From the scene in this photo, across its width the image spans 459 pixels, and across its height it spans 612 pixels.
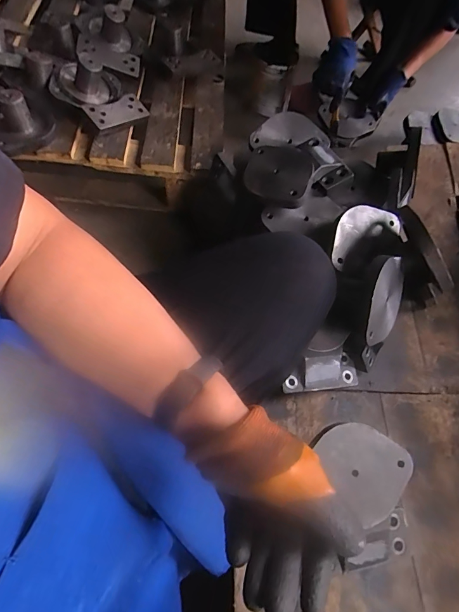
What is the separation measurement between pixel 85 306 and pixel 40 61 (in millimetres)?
840

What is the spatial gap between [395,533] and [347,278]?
1.300ft

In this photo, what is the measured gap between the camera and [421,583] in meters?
0.49

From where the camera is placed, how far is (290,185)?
2.317 feet

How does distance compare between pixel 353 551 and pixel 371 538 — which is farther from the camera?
pixel 371 538

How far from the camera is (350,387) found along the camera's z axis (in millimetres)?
647

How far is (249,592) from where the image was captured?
9.47 inches

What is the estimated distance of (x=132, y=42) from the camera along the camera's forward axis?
3.399 ft

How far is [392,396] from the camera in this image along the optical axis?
655mm

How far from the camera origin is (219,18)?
4.030 ft

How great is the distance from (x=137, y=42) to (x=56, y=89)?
1.076 feet

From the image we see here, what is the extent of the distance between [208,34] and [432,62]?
3.249 ft

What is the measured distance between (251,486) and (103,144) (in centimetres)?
84.4

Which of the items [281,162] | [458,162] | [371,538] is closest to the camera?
[371,538]

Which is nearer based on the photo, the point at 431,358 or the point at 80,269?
the point at 80,269

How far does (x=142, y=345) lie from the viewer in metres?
0.27

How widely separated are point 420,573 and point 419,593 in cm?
2.5

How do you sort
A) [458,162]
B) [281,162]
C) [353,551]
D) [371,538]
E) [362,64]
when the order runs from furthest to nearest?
[362,64] → [458,162] → [281,162] → [371,538] → [353,551]

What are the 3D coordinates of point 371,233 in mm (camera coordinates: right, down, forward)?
(269, -137, 701)

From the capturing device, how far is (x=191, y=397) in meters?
0.27

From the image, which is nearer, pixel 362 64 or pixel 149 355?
pixel 149 355

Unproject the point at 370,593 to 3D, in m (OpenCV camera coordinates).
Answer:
(0.194, 0.396, 0.483)

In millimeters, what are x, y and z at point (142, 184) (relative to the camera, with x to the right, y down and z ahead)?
(-218, -304, 966)
